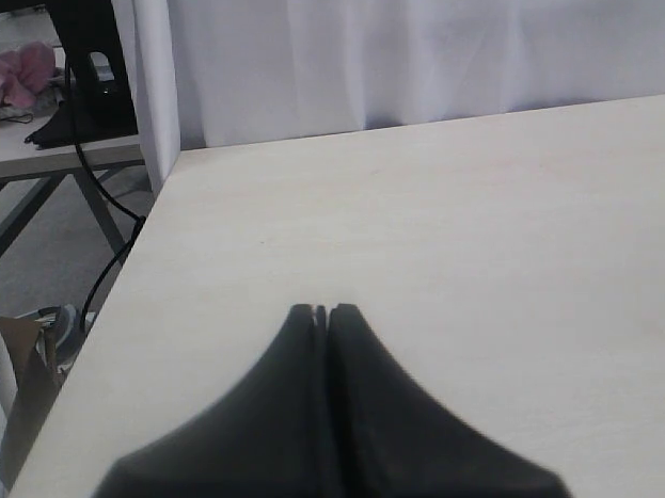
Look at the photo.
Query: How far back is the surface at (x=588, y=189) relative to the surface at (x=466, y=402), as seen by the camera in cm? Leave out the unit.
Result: 17.7
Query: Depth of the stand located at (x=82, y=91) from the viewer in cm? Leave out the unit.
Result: 76.2
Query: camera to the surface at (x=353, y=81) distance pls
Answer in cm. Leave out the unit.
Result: 63.5
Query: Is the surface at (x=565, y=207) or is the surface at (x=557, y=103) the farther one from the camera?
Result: surface at (x=557, y=103)
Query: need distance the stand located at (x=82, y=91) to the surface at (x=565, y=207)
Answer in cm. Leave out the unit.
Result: 66.8
